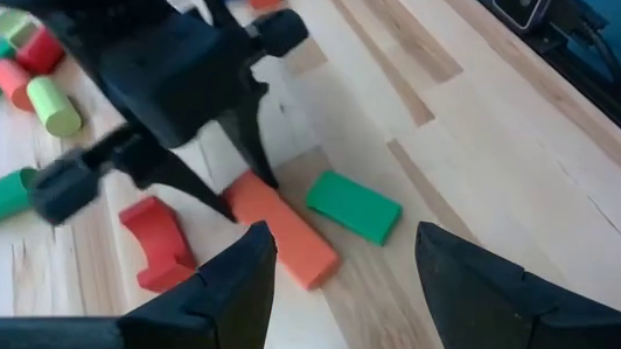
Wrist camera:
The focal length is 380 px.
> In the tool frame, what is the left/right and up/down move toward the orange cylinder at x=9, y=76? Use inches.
left by 12.0 inches, up by 0.9 inches
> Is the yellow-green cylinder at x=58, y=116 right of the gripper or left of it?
left
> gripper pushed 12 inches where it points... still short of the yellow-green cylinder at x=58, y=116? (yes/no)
no
